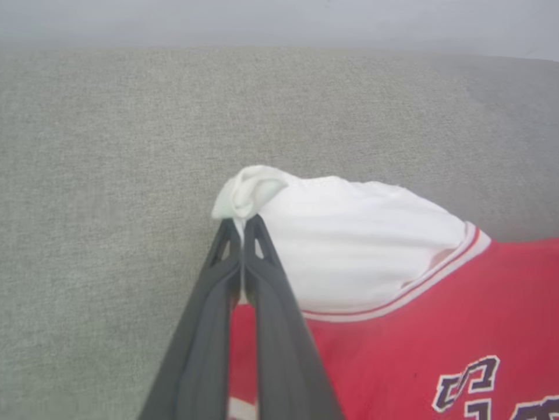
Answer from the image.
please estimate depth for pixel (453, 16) Close to 20.7in.
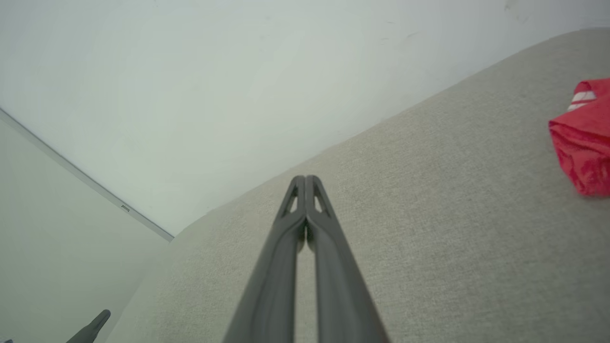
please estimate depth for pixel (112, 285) Close to 38.1in.
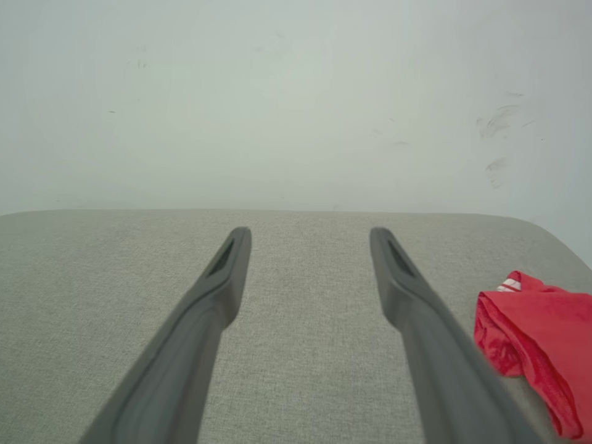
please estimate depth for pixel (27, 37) Close to 25.1in.
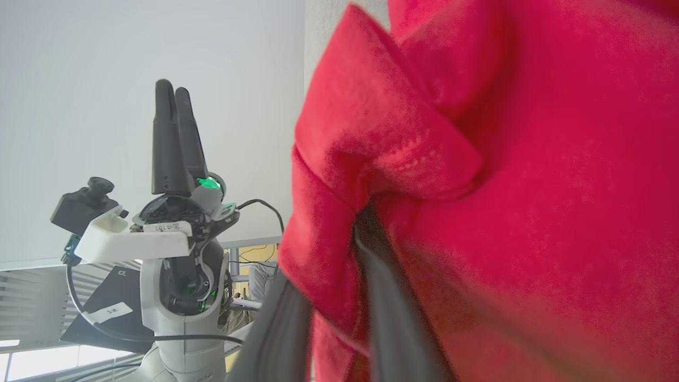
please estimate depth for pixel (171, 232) Close to 7.5in.
